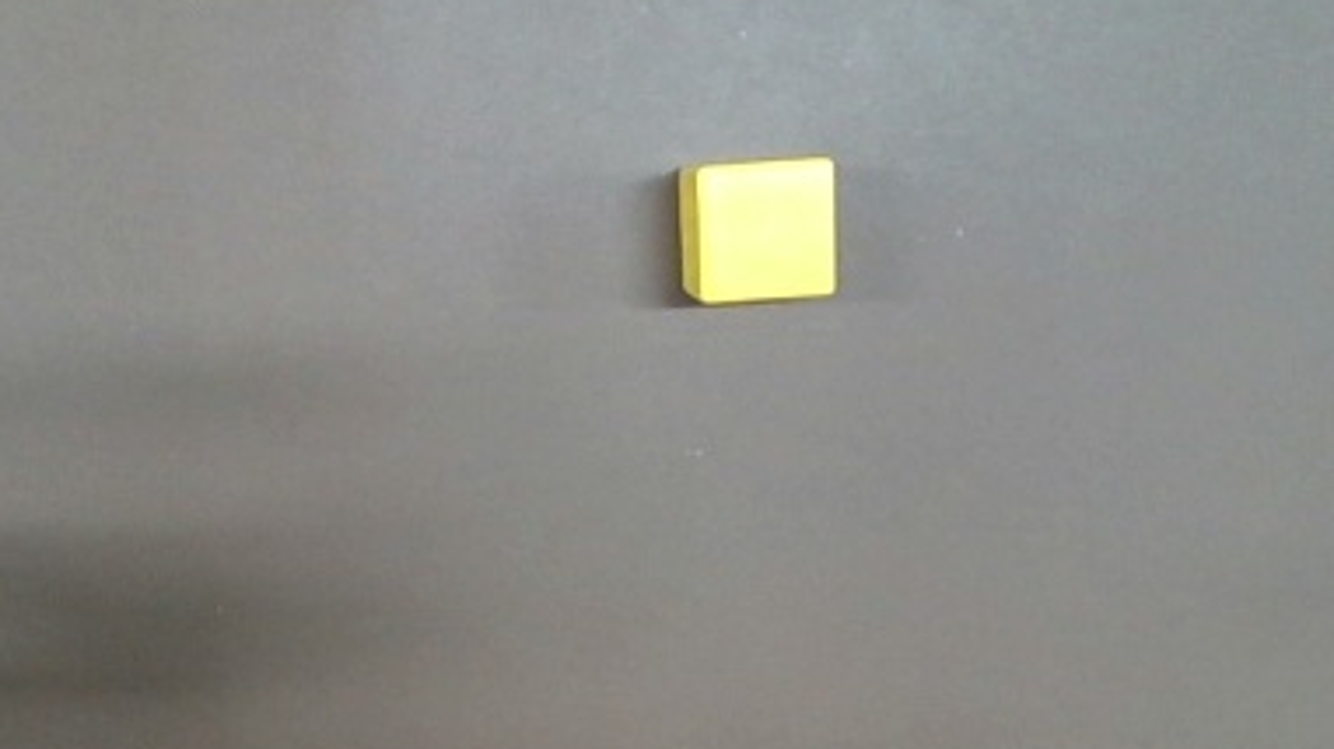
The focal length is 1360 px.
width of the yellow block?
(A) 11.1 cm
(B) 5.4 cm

B

